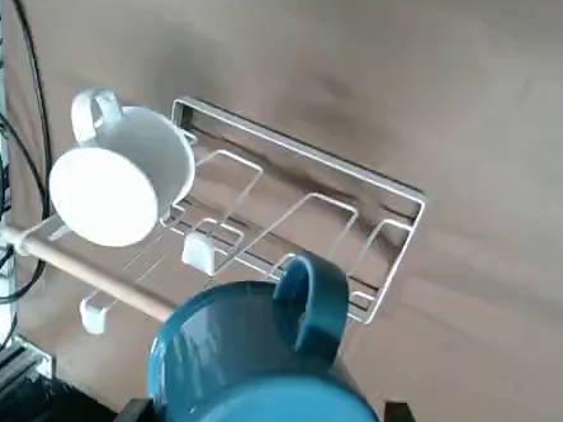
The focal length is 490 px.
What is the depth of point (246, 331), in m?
0.144
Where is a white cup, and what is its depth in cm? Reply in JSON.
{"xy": [119, 181], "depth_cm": 28.3}
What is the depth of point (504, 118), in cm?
33.7
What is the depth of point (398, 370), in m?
0.477
